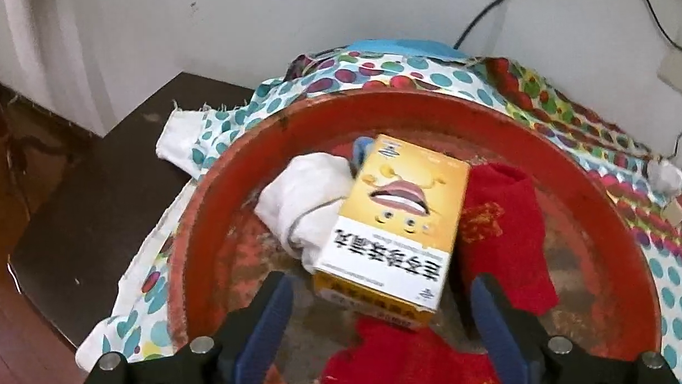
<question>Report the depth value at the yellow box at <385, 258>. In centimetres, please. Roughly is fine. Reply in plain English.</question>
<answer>Measured from the camera, the yellow box at <385, 258> is 13 centimetres away.</answer>
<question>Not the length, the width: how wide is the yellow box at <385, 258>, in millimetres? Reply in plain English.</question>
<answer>To fit around the yellow box at <385, 258>, the fingers should spread 50 millimetres.</answer>
